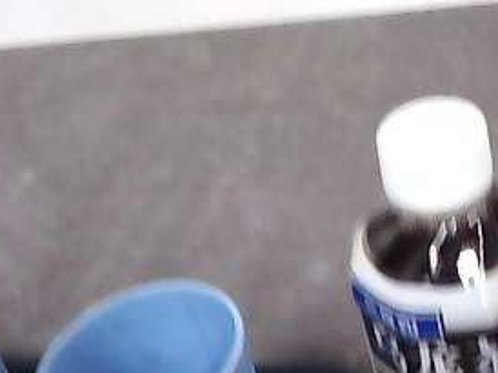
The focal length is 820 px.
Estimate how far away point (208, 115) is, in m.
0.64
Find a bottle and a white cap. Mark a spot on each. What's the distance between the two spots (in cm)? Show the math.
Bottle: pixel (448, 266), depth ≈ 22.1 cm
White cap: pixel (431, 139), depth ≈ 21.4 cm
Difference in the image plane ≈ 3.3 cm
Depth difference = 22.1 - 21.4 = 0.7 cm
Distance = √(difference in the image plane² + depth difference²) = √(3.3² + 0.7²) = 3.4 cm
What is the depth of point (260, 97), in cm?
64.8
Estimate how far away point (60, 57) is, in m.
0.76
